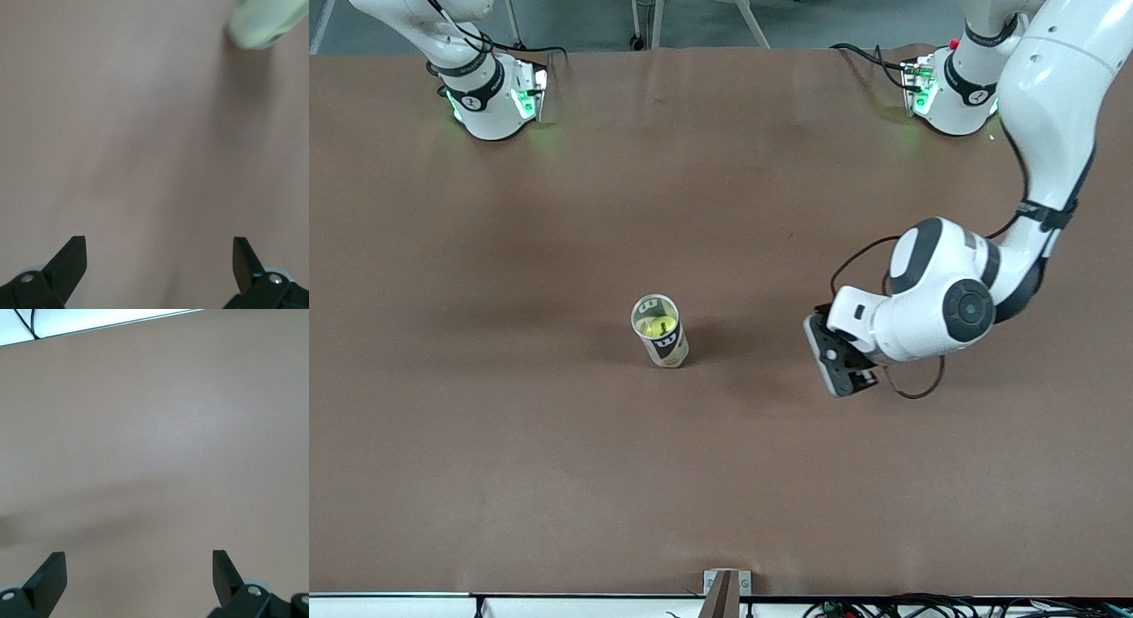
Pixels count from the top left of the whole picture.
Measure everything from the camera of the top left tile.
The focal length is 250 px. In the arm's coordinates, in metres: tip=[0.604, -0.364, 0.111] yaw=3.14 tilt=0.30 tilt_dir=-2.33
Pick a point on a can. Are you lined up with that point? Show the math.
Can: at (270, 21)
Where the gripper would land: (145, 227)
Offset right in the picture ≈ 0.121 m
Offset up in the picture ≈ 0.207 m
Picture right, in the arm's axes = (cos(yaw), sin(yaw)) = (cos(3.14), sin(3.14)) = (-1.000, 0.002)
Picture up, in the arm's axes = (-sin(yaw), cos(yaw)) = (-0.002, -1.000)
Move = offset right · picture right + offset up · picture up = 0.121 · (-1.000, 0.002) + 0.207 · (-0.002, -1.000) = (-0.121, -0.207) m
Target = tip + move = (0.604, -0.364) + (-0.121, -0.207) = (0.483, -0.571) m
Length of the move = √((-0.121)² + (-0.207)²) = 0.240 m
Lined up (within 0.02 m)? 0.240 ≥ 0.02, so no
